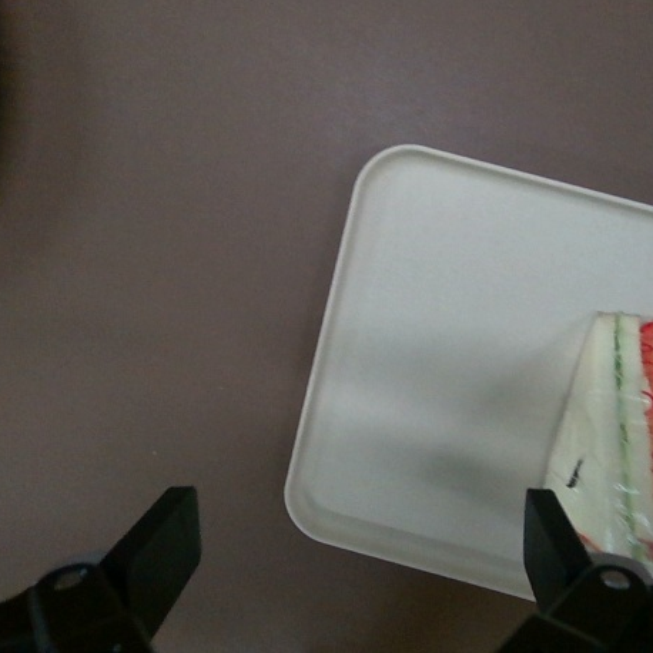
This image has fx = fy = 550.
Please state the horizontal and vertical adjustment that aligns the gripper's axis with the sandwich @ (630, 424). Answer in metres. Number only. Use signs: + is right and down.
[0.136, 0.029]
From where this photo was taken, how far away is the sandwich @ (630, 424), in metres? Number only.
0.303
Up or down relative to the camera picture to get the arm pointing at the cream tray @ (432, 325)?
up
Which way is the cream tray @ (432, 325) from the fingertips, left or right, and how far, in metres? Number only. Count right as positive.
0.029
